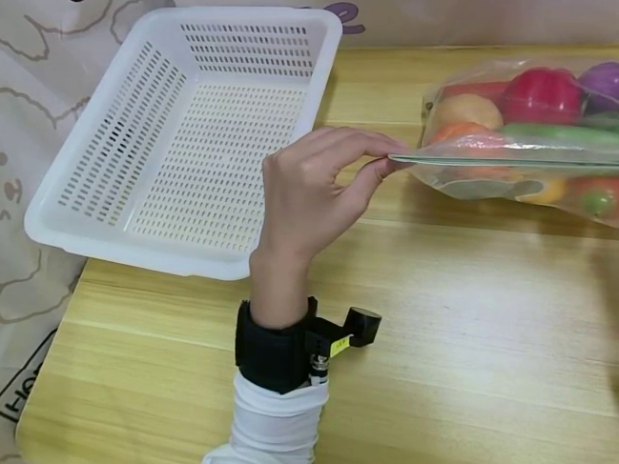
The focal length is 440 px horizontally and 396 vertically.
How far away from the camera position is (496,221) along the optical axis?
17.79 inches

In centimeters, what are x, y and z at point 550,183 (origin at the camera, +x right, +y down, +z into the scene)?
(21.9, -4.9, 38.9)

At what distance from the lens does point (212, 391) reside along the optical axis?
1.464ft

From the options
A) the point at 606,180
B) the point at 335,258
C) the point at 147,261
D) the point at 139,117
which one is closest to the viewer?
the point at 606,180

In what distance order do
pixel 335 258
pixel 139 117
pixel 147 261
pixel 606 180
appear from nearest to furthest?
pixel 606 180
pixel 147 261
pixel 335 258
pixel 139 117

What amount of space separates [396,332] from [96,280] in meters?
0.350

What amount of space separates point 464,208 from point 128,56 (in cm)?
44.1

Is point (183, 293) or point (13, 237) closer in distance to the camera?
point (13, 237)

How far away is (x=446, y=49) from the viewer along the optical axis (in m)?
0.555

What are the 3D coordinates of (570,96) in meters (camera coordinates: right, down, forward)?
(0.254, -0.146, 0.407)

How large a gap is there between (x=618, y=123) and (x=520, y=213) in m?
0.129

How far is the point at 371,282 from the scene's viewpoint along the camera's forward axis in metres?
0.454

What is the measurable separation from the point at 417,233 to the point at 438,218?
0.030m

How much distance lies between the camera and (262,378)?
32.9 centimetres

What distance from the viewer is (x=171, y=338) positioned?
1.573ft

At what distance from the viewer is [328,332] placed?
32.8 centimetres

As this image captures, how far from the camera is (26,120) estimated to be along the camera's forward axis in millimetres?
446

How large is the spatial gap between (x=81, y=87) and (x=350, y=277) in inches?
15.91

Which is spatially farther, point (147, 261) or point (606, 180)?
point (147, 261)

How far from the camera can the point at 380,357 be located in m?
0.428

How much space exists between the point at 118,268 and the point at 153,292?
5.8 centimetres

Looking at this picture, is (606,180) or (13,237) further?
(13,237)

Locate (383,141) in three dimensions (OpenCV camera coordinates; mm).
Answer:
(48, -64, 273)
